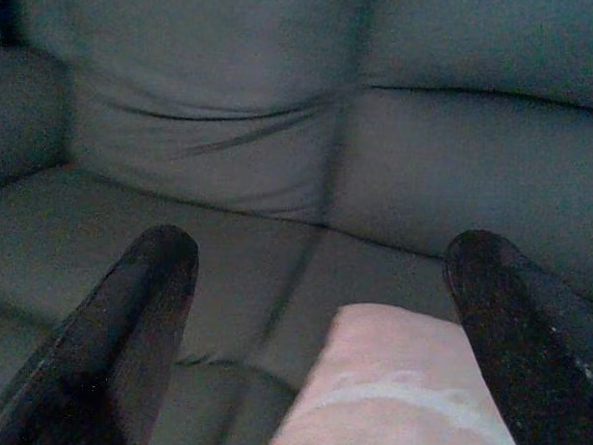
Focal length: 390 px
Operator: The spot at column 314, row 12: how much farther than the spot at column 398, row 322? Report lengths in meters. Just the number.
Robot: 0.158
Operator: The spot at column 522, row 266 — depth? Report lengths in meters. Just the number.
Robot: 0.077
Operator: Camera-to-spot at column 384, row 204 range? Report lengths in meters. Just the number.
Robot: 0.615
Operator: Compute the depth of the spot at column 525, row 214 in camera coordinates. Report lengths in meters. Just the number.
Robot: 0.551
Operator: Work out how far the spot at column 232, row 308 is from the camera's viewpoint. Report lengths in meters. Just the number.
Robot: 0.497
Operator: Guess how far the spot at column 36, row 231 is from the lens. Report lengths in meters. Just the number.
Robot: 0.592
